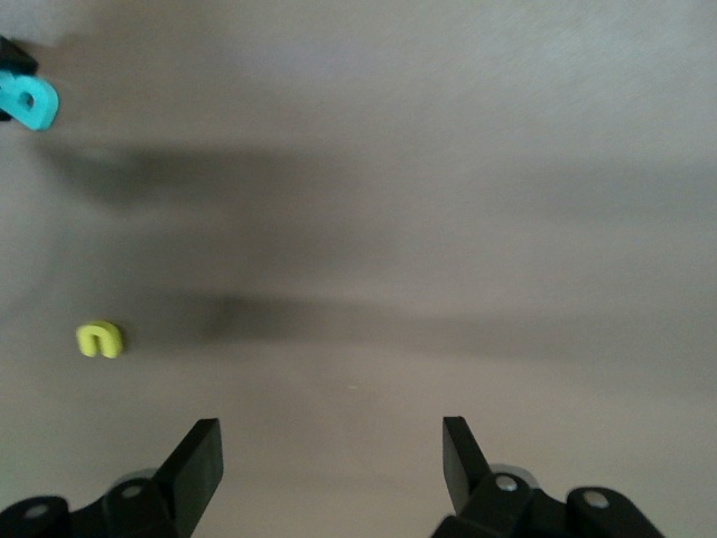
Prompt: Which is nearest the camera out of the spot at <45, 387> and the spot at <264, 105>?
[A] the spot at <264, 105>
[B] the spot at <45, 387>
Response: [A]

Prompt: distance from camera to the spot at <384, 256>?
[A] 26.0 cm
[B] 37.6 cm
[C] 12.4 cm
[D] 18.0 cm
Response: [A]

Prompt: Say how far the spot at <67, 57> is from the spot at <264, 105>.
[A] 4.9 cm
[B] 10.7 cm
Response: [B]

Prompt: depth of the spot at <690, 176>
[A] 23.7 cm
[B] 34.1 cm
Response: [A]

